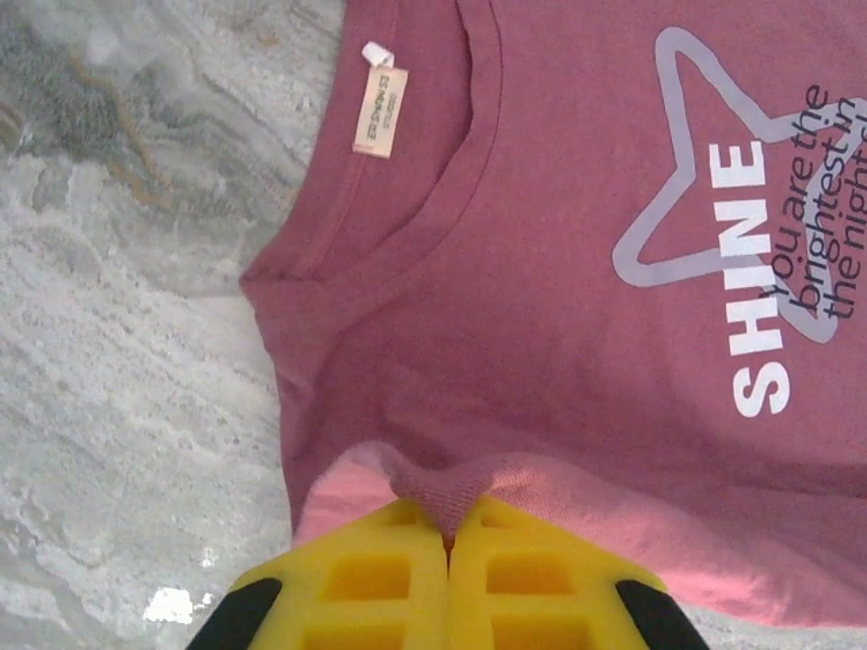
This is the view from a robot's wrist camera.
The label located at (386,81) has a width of 0.016 m.
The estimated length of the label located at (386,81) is 0.042 m.
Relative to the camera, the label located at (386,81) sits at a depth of 0.240 m.
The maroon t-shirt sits 0.253 m from the camera.
